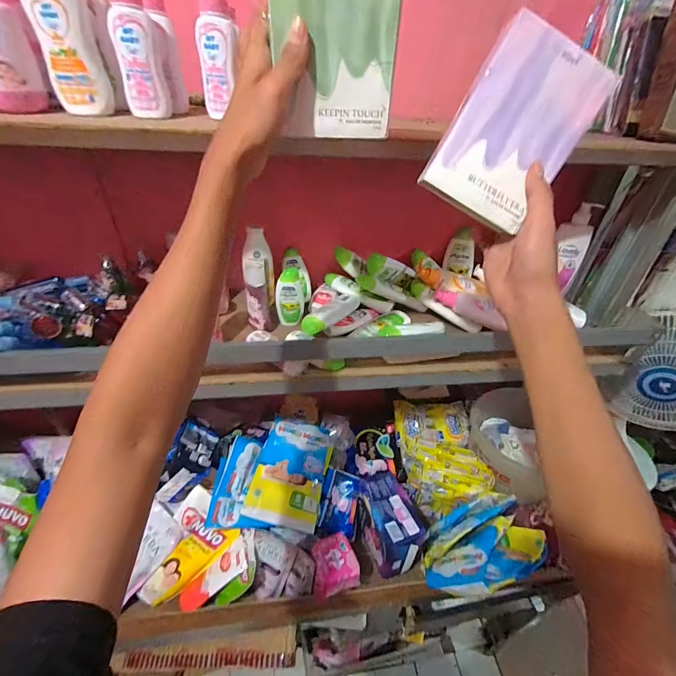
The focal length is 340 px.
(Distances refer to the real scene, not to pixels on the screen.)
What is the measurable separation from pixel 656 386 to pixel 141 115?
4.055 feet

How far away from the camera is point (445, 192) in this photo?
0.336 m

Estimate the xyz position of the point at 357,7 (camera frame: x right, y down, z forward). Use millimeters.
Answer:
(16, -270, 281)

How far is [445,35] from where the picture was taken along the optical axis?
2.228 ft

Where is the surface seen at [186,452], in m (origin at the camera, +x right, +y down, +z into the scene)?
(-0.306, 0.231, 0.693)

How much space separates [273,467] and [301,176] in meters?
0.643

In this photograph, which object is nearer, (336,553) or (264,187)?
(336,553)

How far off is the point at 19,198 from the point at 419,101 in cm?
83.2

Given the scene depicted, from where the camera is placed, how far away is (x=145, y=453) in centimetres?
25.6

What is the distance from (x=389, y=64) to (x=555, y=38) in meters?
0.142

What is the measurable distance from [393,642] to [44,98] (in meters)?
1.405

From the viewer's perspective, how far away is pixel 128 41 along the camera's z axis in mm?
390

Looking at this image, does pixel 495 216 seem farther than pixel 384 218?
No

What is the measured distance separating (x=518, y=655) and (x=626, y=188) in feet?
4.786

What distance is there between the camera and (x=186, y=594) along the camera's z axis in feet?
2.199

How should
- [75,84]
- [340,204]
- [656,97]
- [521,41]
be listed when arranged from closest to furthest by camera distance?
[521,41]
[75,84]
[656,97]
[340,204]

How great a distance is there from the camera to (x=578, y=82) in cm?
30.4

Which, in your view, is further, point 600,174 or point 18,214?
point 600,174

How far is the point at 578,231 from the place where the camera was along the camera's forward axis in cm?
71.0

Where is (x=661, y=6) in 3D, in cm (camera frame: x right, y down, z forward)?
(50.6, -51.9, 53.9)

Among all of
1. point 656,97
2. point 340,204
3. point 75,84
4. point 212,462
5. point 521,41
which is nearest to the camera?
point 521,41

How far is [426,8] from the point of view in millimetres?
674

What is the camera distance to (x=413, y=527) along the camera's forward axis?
686 millimetres
